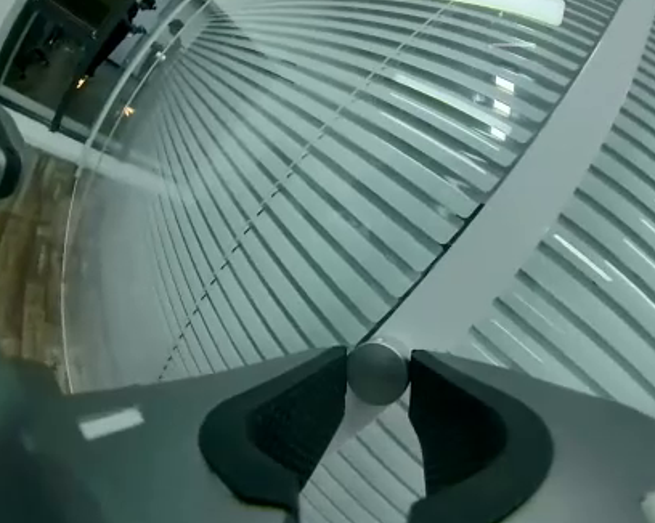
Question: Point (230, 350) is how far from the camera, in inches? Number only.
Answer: 9

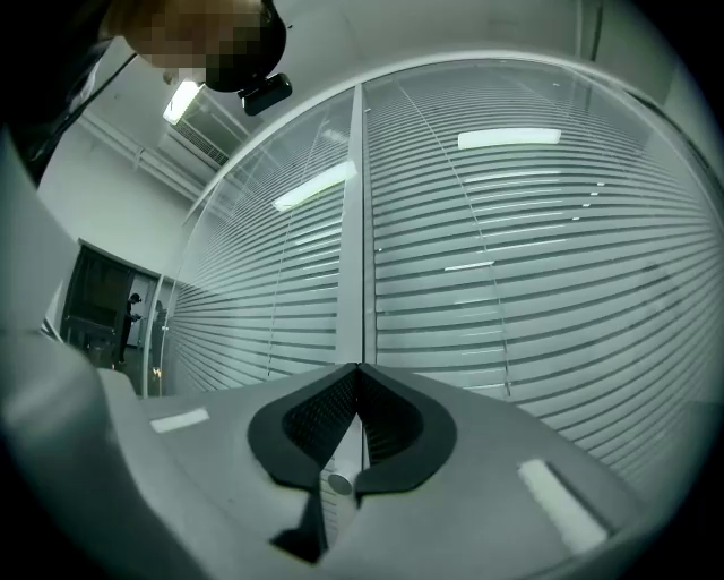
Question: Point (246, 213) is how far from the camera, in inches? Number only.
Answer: 19

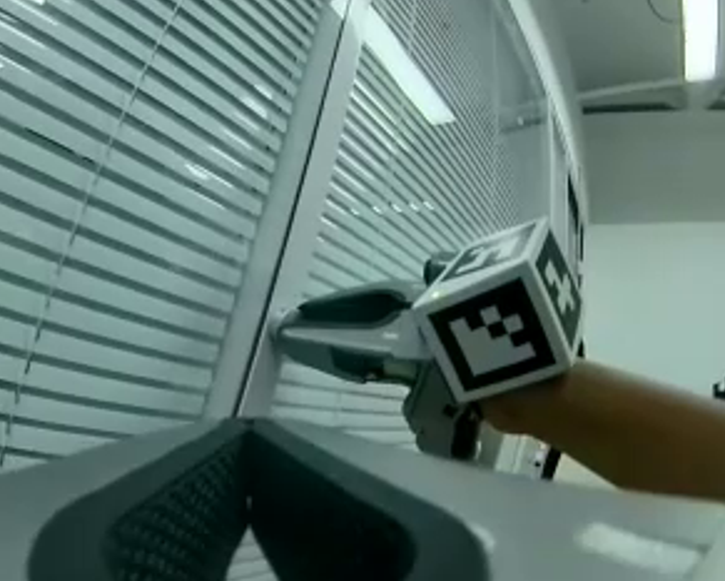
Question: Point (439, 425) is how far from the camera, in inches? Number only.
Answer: 9

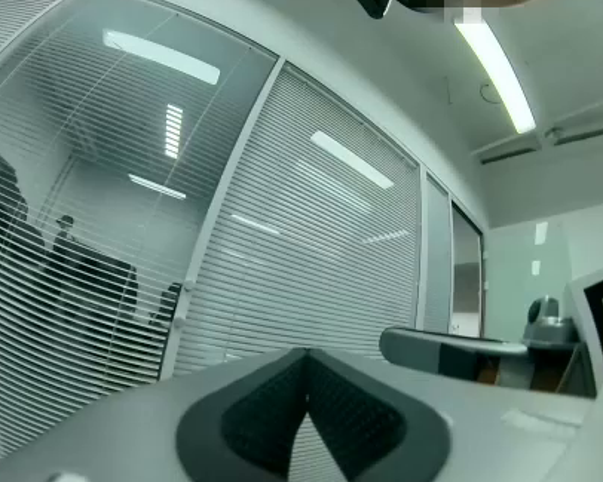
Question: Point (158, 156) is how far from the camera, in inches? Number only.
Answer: 23

